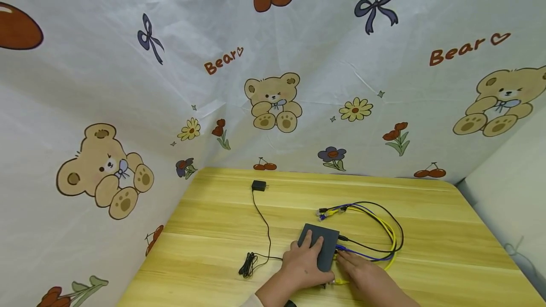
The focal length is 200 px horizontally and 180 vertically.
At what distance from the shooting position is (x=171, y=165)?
0.66m

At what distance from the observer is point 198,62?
546 mm

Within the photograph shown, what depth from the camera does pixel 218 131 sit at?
761mm

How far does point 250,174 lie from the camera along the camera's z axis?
83.9 centimetres

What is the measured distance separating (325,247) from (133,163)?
53.4cm

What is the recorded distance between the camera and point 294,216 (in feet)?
2.17

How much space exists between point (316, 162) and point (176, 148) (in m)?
0.49

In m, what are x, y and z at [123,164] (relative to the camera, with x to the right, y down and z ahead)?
(-0.323, 0.026, 0.440)

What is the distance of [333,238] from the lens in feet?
1.81

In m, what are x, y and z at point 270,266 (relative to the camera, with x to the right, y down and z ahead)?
(-0.001, 0.343, 0.548)

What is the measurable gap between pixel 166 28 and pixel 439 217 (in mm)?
939

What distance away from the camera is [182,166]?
725mm

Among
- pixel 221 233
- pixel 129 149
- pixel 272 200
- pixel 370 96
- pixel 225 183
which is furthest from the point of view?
pixel 225 183

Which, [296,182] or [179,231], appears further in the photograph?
[296,182]

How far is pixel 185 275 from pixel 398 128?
775 mm

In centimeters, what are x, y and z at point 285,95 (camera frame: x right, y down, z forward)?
(4.5, -19.6, 60.5)

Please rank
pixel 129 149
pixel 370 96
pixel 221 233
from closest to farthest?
pixel 129 149 < pixel 370 96 < pixel 221 233

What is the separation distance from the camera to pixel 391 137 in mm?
652

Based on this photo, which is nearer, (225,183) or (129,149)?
(129,149)

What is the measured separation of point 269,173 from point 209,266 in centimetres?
41.2

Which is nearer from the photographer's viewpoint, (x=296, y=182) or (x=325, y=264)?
(x=325, y=264)

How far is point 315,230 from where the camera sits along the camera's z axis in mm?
585

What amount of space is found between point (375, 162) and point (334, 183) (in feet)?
0.56
